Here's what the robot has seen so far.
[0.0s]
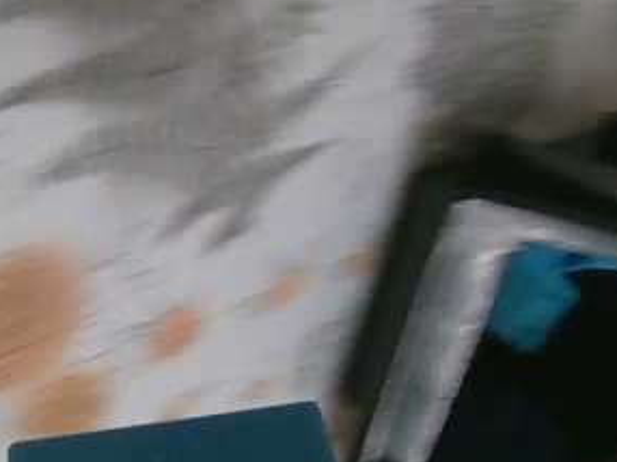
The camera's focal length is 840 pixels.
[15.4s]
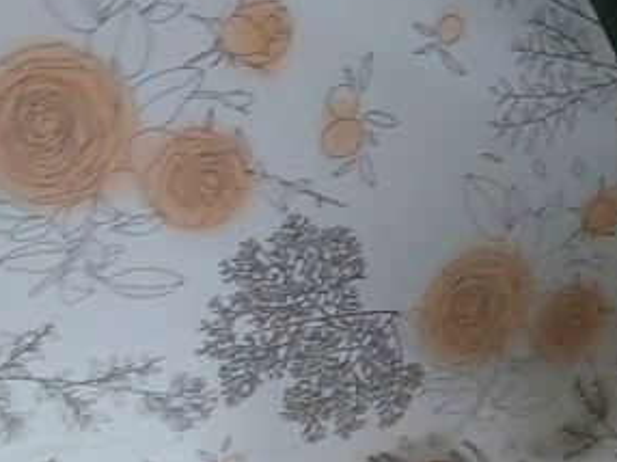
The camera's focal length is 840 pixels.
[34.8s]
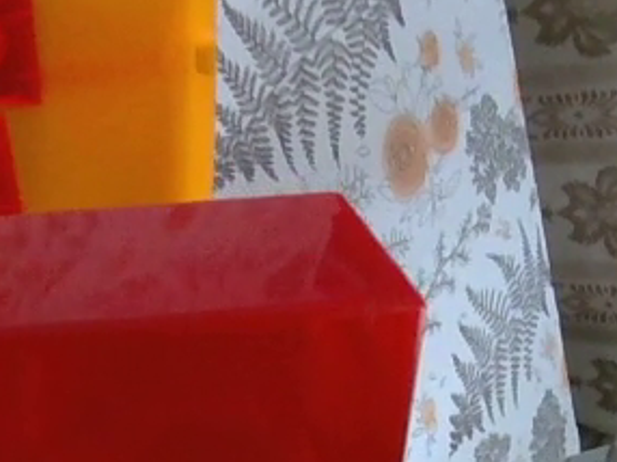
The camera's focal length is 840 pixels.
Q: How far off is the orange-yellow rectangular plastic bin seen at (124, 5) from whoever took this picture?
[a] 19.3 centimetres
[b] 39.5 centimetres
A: a
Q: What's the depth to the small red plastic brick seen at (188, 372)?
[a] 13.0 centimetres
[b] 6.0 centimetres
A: b
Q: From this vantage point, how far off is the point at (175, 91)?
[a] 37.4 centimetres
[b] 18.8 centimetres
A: b
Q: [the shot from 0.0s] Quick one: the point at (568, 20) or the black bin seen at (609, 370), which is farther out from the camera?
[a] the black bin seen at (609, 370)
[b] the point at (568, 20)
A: a
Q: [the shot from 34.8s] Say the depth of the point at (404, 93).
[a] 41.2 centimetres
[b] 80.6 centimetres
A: a
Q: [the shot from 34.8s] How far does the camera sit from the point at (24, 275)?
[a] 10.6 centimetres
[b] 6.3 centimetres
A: b
